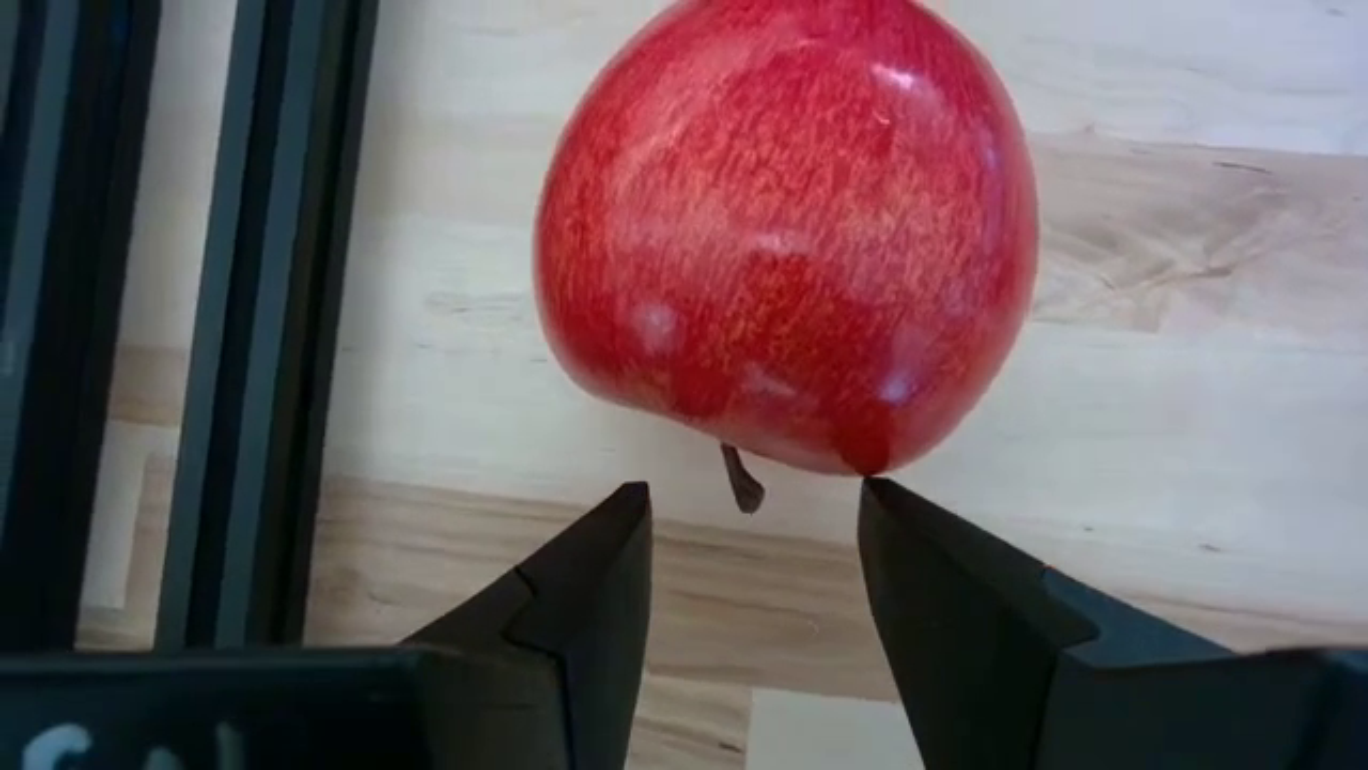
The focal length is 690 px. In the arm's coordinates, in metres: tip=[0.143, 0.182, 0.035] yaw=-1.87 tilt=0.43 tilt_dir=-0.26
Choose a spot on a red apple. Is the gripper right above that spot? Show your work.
Red apple: pixel (785, 225)
Spot straight below the gripper: (740, 493)
Error right in the picture ≈ 0.001 m
Error up in the picture ≈ 0.036 m
Picture right, in the arm's axes = (cos(yaw), sin(yaw)) = (cos(-1.87), sin(-1.87)) = (-0.295, -0.956)
Picture up, in the arm's axes = (-sin(yaw), cos(yaw)) = (0.956, -0.295)
Move = error right · picture right + error up · picture up = 0.001 · (-0.295, -0.956) + 0.036 · (0.956, -0.295) = (0.034, -0.012) m
New position = tip + move = (0.143, 0.182) + (0.034, -0.012) = (0.177, 0.170) m
Distance to move = √(0.034² + (-0.012)²) = 0.036 m
Lined up (within 0.02 m)? 0.036 ≥ 0.02, so no
